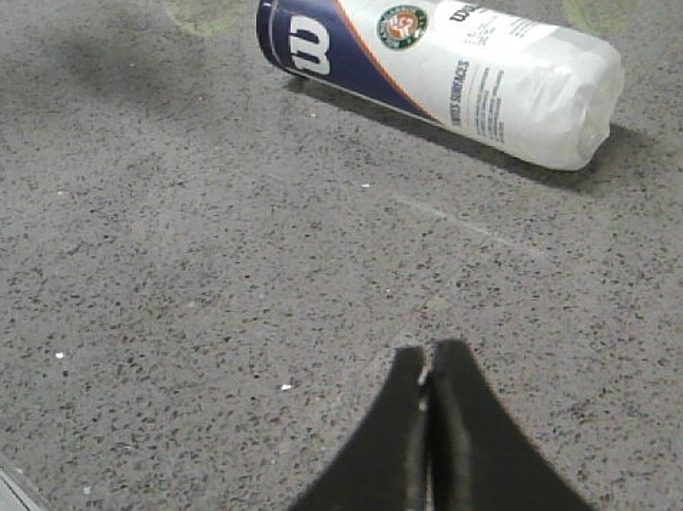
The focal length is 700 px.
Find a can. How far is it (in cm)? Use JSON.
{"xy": [443, 62], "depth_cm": 37.7}
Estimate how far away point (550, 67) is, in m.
0.353
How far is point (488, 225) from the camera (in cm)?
36.6
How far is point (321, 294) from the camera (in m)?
0.330
